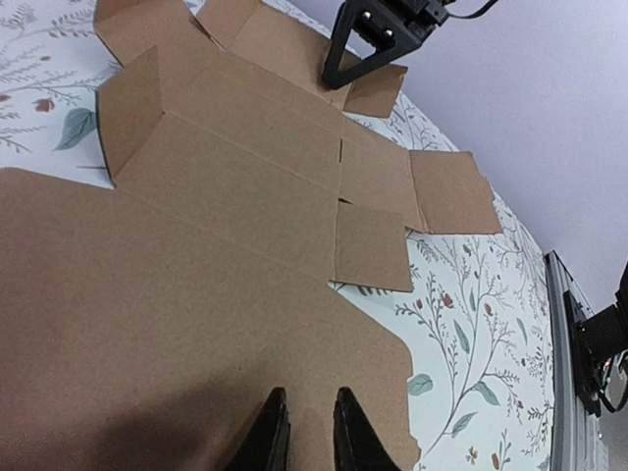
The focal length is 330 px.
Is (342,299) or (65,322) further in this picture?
(342,299)

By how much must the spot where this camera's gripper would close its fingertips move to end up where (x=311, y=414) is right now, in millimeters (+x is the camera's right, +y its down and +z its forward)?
(0, 14, 15)

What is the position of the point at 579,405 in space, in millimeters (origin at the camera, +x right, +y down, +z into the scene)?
(281, 184, 239)

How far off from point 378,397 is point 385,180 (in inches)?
6.06

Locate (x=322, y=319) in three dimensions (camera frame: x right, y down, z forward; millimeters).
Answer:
(5, 37, 136)

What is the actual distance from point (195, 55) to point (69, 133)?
111 millimetres

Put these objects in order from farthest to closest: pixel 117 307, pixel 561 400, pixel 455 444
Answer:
pixel 561 400 → pixel 455 444 → pixel 117 307

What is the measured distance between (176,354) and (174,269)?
0.103 feet

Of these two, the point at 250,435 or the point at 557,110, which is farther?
the point at 557,110

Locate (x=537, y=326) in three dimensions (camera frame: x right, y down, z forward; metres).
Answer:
(0.225, 0.096, 0.272)

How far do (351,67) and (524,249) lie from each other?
0.323m

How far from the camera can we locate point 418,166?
0.261 meters

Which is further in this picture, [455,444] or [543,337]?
[543,337]

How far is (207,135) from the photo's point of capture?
16.5 centimetres

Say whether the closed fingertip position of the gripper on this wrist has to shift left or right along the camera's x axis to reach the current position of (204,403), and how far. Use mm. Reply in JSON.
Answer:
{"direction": "left", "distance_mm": 33}

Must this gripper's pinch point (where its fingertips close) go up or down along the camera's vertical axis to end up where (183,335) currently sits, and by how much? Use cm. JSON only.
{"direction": "up", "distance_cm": 1.8}

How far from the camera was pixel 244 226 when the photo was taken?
0.144m

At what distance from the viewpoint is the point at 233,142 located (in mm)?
173

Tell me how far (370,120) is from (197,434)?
11.77 inches

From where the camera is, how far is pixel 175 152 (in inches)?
5.74

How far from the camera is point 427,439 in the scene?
0.129m

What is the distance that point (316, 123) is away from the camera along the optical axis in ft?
0.769

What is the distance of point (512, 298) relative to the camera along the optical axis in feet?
0.882

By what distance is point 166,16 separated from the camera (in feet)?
0.555

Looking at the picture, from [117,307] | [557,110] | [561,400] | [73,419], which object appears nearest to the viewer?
[73,419]

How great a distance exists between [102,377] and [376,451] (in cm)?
7.6

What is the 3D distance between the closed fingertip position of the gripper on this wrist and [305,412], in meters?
0.019
